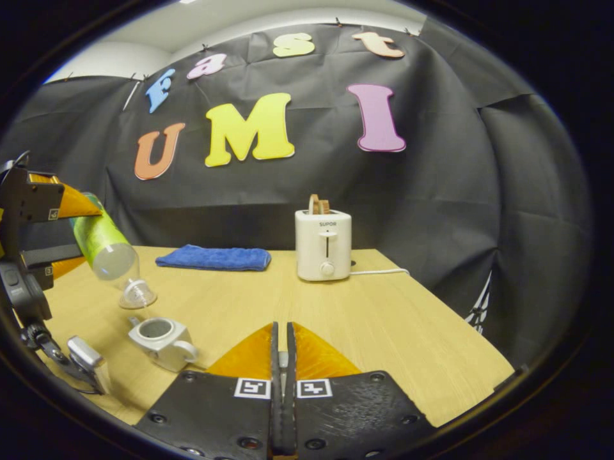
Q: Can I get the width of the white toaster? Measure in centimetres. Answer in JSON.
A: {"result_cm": 12.2}
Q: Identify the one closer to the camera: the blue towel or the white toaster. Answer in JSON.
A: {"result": "white toaster"}
